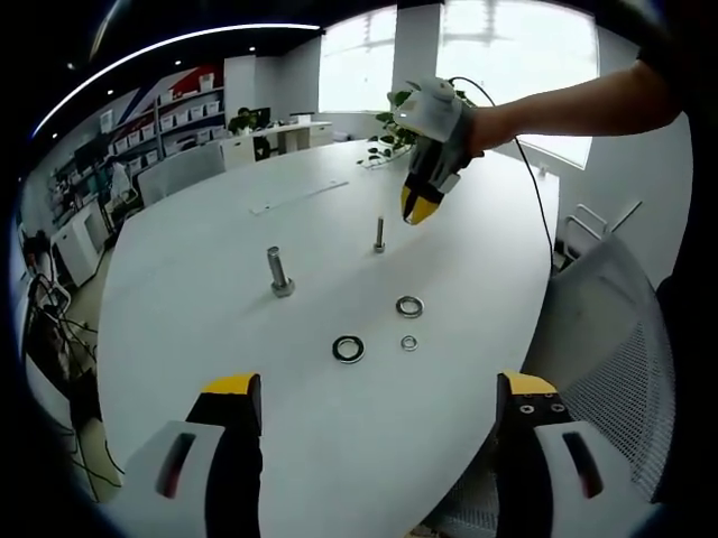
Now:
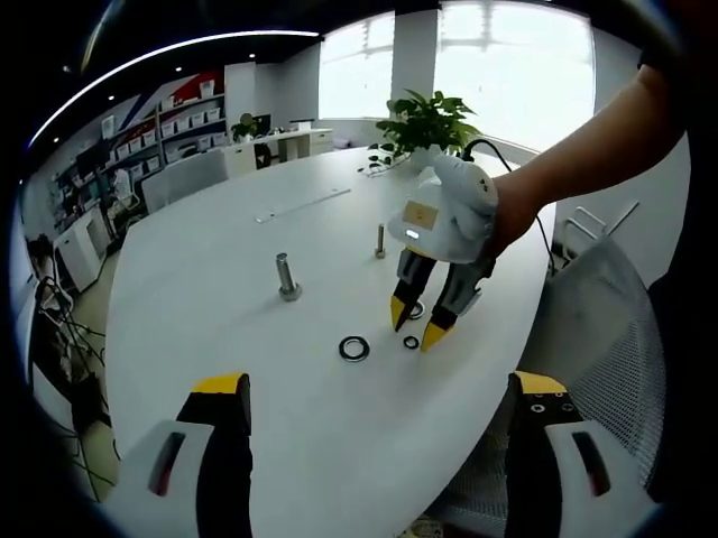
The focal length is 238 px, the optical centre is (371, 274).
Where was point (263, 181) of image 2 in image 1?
[260, 172]
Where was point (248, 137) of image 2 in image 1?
[247, 130]
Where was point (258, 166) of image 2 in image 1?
[257, 158]
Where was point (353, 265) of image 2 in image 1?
[350, 259]
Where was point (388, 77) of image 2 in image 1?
[389, 71]
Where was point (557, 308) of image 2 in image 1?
[560, 308]
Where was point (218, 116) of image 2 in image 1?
[217, 109]
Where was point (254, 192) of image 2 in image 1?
[250, 184]
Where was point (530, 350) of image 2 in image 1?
[533, 351]
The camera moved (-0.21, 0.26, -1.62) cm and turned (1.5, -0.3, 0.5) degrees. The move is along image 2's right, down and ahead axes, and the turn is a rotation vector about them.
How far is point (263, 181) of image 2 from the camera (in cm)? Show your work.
Same point in image 1: (260, 172)
Lens distortion: too large to triangulate
Depth ~ 81.6 cm
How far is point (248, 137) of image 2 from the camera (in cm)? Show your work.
Same point in image 1: (247, 130)
Lens distortion: too large to triangulate
Depth ~ 239.2 cm
